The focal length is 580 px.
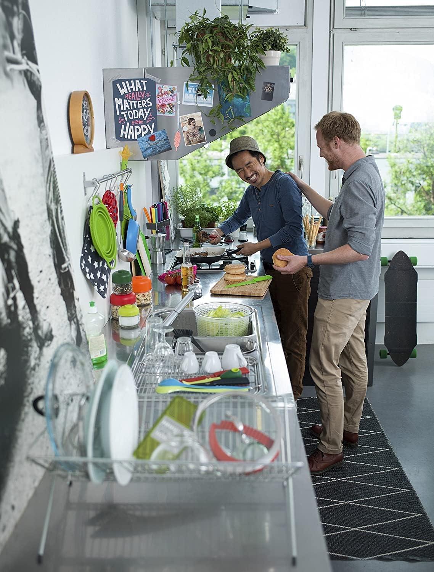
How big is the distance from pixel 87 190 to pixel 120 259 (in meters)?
0.62

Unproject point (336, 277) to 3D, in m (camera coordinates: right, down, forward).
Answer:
(0.54, -0.04, 2.63)

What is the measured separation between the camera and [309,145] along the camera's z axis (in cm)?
434

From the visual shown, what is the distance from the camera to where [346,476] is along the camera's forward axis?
279 centimetres

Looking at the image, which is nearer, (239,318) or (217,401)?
(217,401)

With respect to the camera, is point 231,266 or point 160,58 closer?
point 231,266

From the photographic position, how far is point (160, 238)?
3.33 meters

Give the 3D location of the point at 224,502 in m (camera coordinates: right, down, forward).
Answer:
(0.01, 0.42, 1.13)

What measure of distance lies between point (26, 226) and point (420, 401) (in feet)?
9.85

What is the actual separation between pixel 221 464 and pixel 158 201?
3.19m

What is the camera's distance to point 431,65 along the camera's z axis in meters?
4.24

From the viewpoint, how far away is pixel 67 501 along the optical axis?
1147 mm

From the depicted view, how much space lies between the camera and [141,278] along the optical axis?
8.13 ft

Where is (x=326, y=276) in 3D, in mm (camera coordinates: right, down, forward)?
(508, -43, 2695)

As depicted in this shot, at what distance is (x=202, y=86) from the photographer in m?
2.62

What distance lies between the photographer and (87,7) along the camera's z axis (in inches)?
83.7

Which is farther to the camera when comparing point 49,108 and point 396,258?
point 396,258

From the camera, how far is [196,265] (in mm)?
3252

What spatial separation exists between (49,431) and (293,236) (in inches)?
88.1

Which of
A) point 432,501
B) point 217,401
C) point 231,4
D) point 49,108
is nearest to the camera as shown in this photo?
point 217,401

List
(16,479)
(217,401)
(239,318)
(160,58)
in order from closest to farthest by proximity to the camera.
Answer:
1. (16,479)
2. (217,401)
3. (239,318)
4. (160,58)

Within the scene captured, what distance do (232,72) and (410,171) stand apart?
2.33m

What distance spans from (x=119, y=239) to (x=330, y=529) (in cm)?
152
